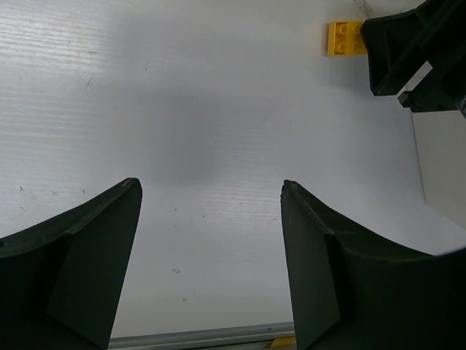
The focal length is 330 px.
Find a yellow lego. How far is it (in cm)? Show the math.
Pixel: (343, 36)
Edge pixels: (345, 21), (347, 55)
Span in pixels = √((347 - 345)² + (55 - 21)²) = 34 px
Physical span ≈ 3.1 cm
Depth = focal length × physical span / span in pixels = 330 × 3.1 / 34 = 30.1 cm
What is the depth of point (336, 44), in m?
0.316
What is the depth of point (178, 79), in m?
0.302
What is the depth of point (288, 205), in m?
0.126
